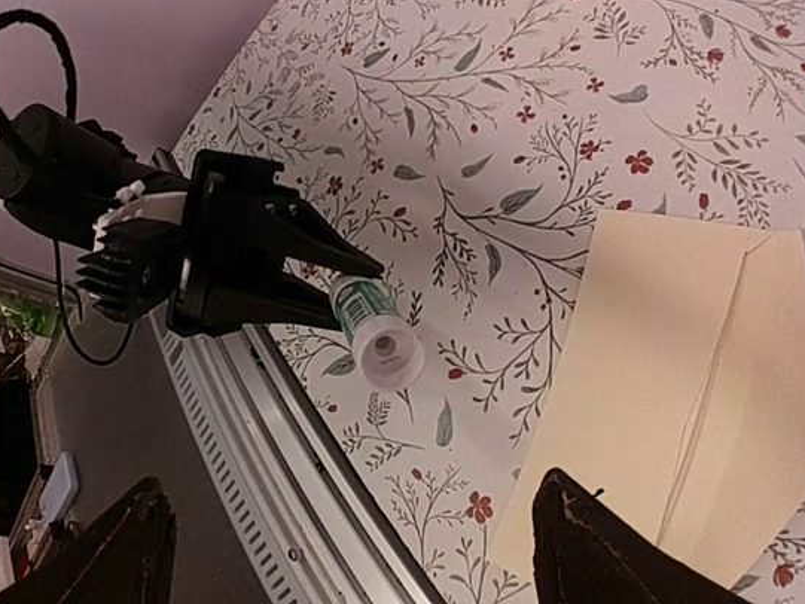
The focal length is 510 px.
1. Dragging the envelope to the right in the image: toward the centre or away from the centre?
Away from the centre.
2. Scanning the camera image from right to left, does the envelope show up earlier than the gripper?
Yes.
